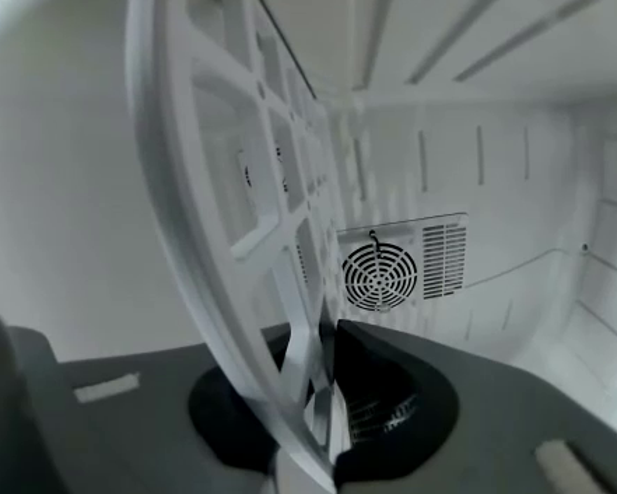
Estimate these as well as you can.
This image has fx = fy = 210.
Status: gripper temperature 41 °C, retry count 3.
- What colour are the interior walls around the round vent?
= The walls are white.
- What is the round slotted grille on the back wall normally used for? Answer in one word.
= Ventilation
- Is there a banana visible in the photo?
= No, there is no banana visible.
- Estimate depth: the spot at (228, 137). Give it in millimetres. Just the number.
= 191
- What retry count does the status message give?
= The retry count is 3.
